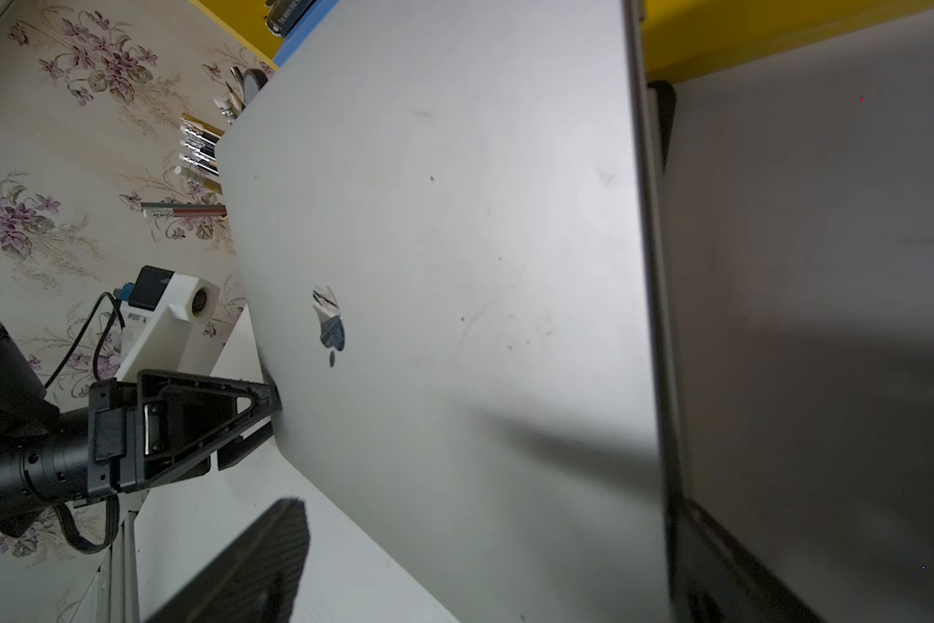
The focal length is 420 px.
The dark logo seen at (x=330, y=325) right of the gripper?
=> Nope
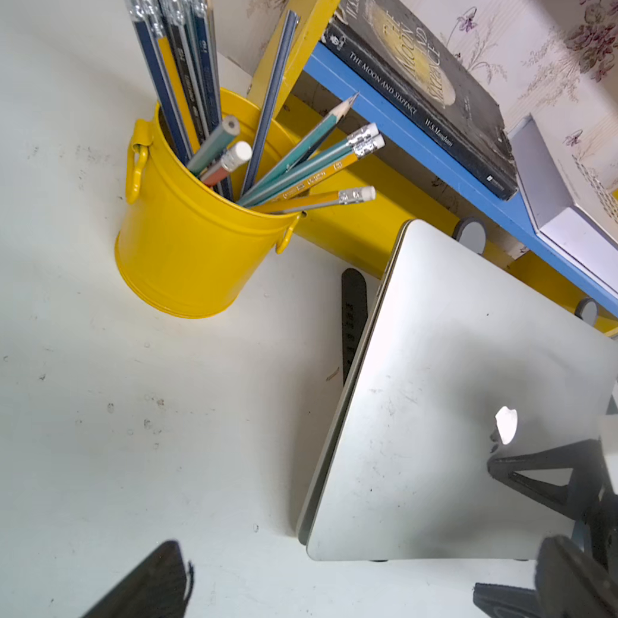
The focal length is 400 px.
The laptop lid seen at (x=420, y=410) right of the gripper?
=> Yep
